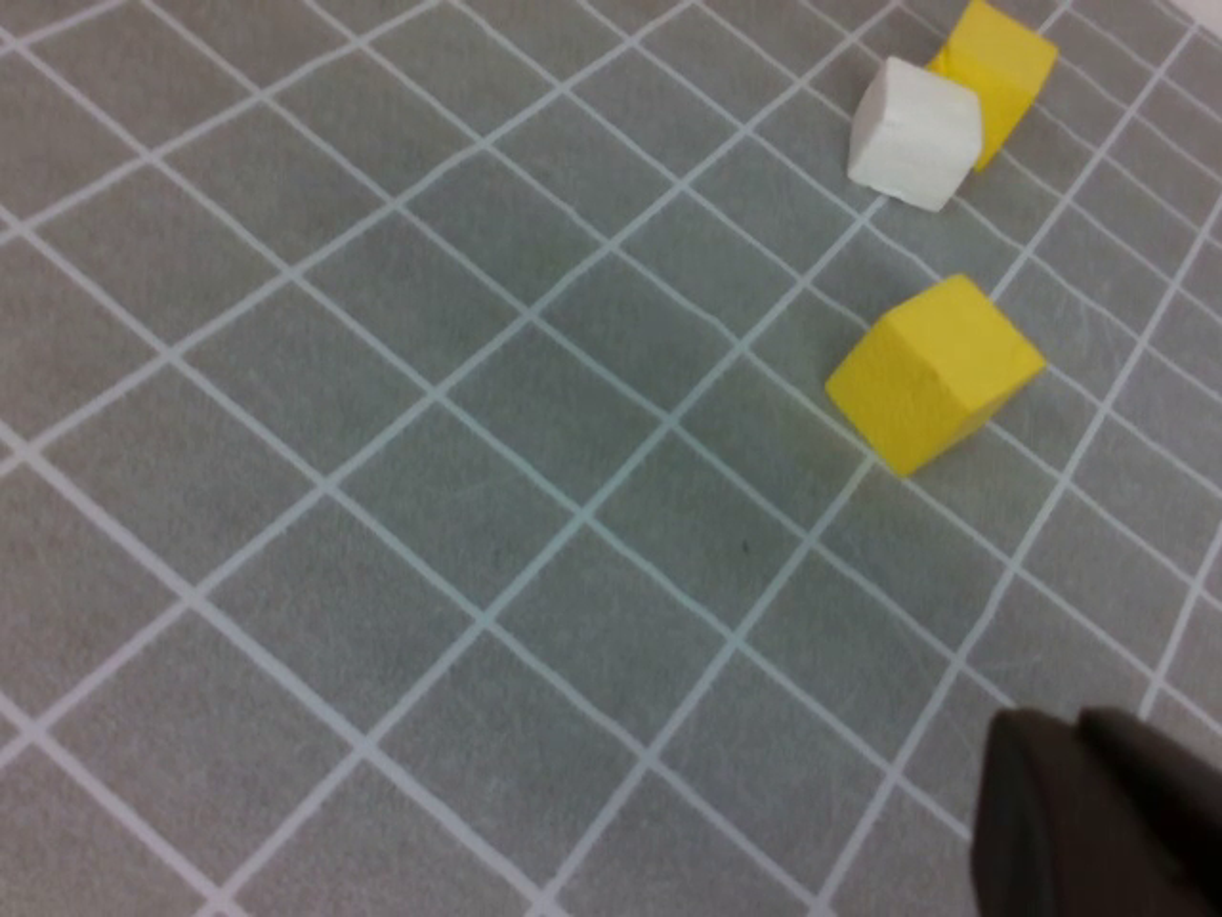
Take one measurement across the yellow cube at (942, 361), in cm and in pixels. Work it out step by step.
Actual size ≈ 4.9 cm
Endpoints: (863, 435), (997, 310)
Size in the image = √((997 − 863)² + (435 − 310)²) = 183 px
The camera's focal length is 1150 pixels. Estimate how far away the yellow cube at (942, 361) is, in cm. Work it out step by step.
Distance from the camera = focal length × actual size / size in the image = 1150 × 4.9 / 183 = 30.8 cm
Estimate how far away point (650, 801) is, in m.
0.257
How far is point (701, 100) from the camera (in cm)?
38.3
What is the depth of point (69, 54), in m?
0.310
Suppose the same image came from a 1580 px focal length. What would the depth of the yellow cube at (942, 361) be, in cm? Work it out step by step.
Distance from the camera = focal length × actual size / size in the image = 1580 × 4.9 / 183 = 42.3 cm
